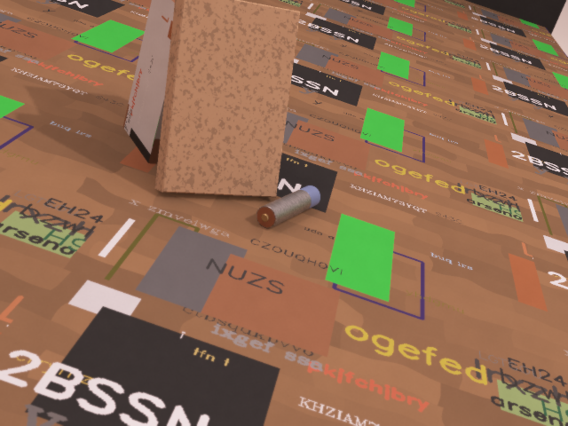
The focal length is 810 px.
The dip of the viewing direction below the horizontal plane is 25°.
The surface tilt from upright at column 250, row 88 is 19°.
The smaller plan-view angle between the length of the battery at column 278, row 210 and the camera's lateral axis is 59°.
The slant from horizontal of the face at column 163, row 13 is 90°.
